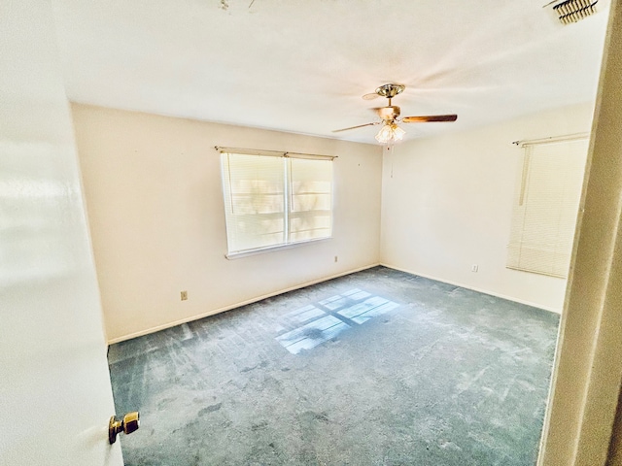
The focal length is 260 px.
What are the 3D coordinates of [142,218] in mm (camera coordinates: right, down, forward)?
(-1765, -148, 2773)

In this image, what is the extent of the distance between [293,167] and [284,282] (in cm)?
172

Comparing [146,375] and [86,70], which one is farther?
[146,375]

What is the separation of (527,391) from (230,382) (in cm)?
231

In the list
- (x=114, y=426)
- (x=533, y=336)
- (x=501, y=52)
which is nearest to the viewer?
(x=114, y=426)

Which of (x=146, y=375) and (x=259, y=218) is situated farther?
(x=259, y=218)

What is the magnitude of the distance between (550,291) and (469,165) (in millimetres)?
1905

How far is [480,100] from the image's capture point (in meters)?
2.54

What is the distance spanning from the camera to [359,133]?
12.7 feet

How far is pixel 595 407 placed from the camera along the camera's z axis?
0.35 meters

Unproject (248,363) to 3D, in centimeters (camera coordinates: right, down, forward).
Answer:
(-57, 118, 240)

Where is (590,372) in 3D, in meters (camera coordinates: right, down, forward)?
(0.38, 0.19, 0.36)

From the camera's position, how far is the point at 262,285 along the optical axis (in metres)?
3.76

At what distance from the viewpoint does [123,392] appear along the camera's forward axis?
6.77 ft

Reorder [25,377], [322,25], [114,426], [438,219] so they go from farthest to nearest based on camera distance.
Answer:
[438,219] → [322,25] → [114,426] → [25,377]

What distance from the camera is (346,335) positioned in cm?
282

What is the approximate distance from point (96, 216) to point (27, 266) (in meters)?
2.72

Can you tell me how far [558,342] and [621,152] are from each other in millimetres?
262

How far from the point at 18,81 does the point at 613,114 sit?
84cm

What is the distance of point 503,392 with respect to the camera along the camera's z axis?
202 centimetres

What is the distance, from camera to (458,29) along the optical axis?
142 cm

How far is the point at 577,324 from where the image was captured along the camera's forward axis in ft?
1.23

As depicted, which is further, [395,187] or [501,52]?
[395,187]
